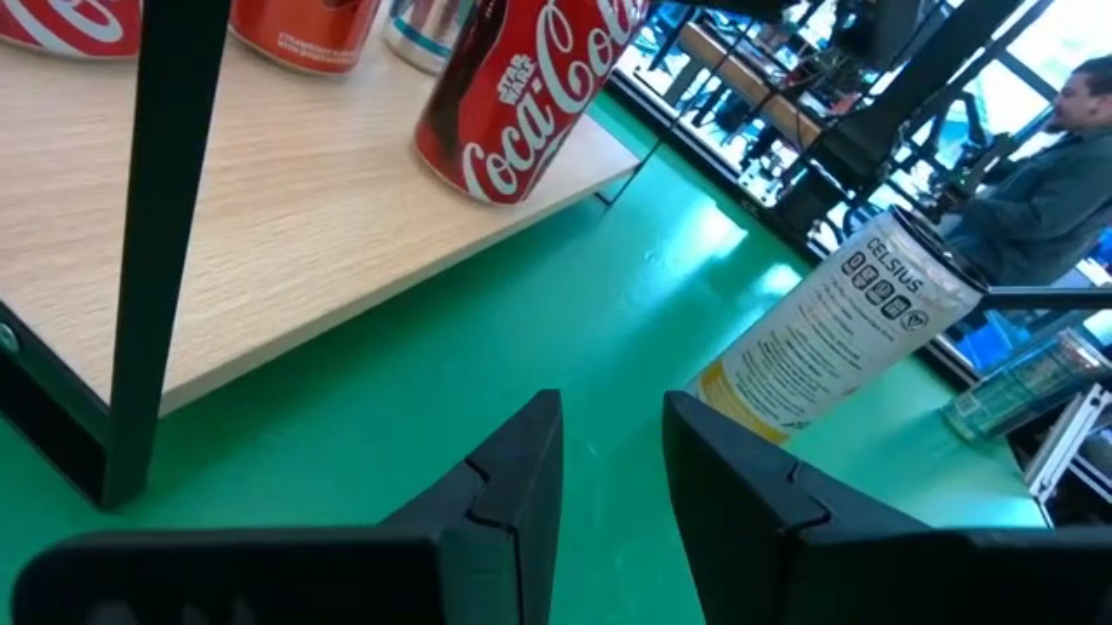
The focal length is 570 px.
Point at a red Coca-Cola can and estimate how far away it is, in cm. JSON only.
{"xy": [539, 46], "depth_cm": 21.8}
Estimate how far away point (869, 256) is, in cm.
23.3
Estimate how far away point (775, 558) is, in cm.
6.1
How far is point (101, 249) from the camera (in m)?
0.142
